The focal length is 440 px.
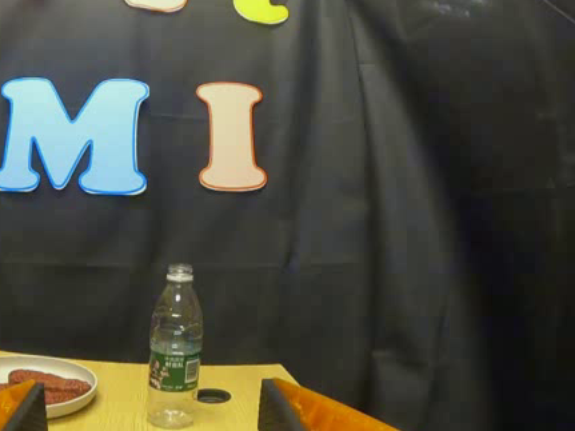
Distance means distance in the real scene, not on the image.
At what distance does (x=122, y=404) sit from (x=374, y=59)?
3.325 ft

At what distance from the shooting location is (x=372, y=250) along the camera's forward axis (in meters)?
0.990

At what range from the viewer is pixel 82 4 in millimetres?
914

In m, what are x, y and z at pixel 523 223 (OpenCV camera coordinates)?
(0.416, 0.015, 0.678)

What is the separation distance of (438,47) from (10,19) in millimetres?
1021

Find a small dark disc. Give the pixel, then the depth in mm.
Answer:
[212,398], 561 mm

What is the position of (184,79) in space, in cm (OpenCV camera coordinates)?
(-23.2, -37.8, 98.9)

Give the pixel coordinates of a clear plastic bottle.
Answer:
[174, 347]

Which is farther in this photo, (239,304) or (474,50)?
(239,304)

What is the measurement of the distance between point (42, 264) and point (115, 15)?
73.7 centimetres

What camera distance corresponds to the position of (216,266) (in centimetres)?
95.9

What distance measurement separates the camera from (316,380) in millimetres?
944

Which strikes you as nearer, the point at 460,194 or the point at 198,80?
the point at 460,194

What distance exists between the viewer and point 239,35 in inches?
41.80

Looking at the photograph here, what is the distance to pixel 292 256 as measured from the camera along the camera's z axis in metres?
1.022

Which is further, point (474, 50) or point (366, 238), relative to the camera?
point (366, 238)

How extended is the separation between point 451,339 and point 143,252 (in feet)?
2.230

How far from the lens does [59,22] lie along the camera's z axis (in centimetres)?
88.8

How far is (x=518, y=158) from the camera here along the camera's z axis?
0.685 m
